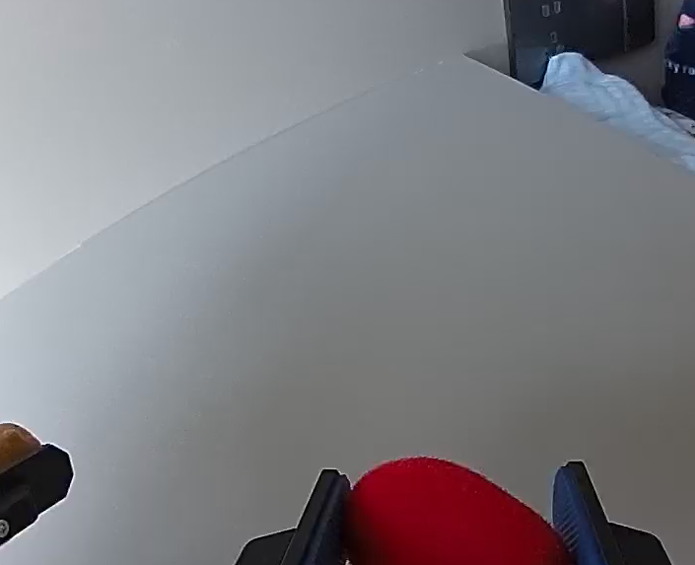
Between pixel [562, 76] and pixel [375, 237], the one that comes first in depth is pixel [375, 237].
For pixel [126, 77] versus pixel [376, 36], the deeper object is pixel [376, 36].
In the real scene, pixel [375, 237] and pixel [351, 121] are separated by 0.123 metres, point to point.
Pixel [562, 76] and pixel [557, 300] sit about 0.288 metres from each other.
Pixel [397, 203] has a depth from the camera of 0.325 metres.
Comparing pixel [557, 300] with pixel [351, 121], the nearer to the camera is pixel [557, 300].
